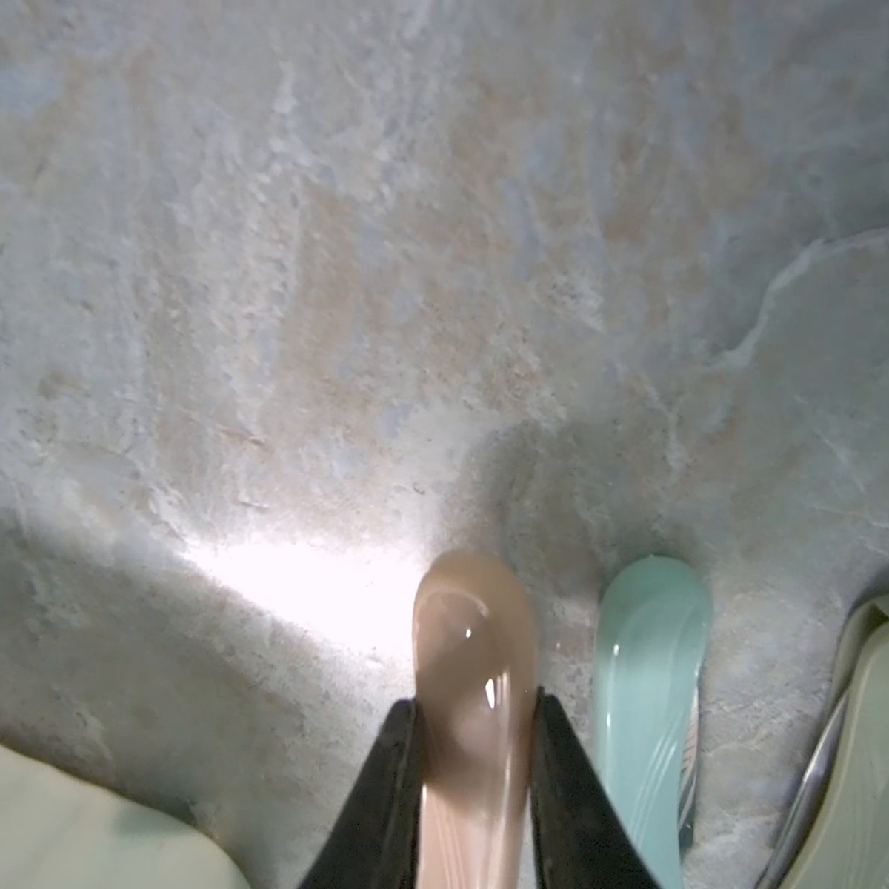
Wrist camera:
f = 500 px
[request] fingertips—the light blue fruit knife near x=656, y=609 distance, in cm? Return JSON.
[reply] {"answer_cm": 4.5}
